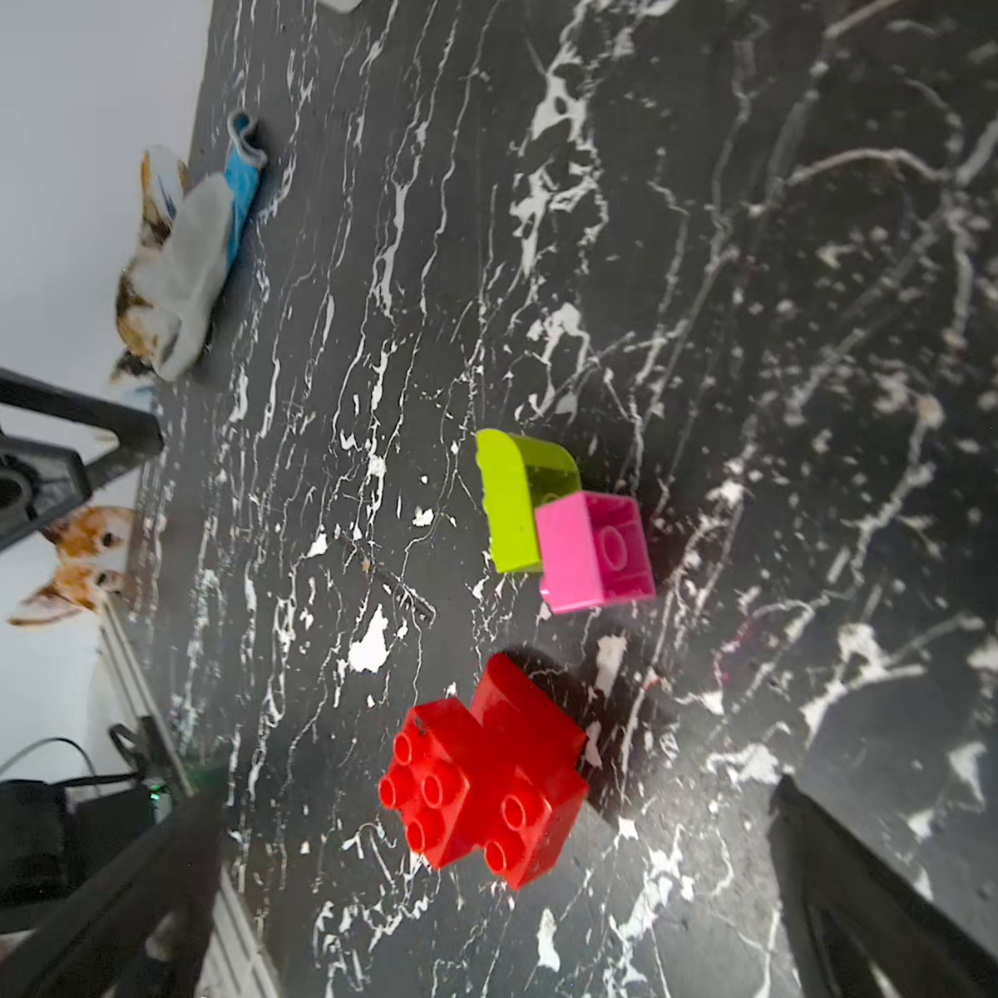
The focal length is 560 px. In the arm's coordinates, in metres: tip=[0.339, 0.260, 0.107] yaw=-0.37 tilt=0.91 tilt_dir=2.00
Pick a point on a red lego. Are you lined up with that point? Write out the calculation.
Red lego: pixel (484, 784)
Where the gripper would land if lowered straight down: (726, 722)
Offset right in the image ≈ -0.049 m
Offset up in the image ≈ -0.016 m
Image right, in the arm's axes = (cos(yaw), sin(yaw)) = (cos(-0.37), sin(-0.37)) = (0.932, -0.362)
Image up, in the arm's axes = (-sin(yaw), cos(yaw)) = (0.362, 0.932)
Move = offset right · image right + offset up · image up = -0.049 · (0.932, -0.362) + (-0.016) · (0.362, 0.932) = (-0.051, 0.003) m
Goal = tip + move = (0.339, 0.260) + (-0.051, 0.003) = (0.288, 0.263) m
Length of the move = √((-0.051)² + 0.003²) = 0.051 m
Lined up (within 0.02 m)? 0.051 ≥ 0.02, so no
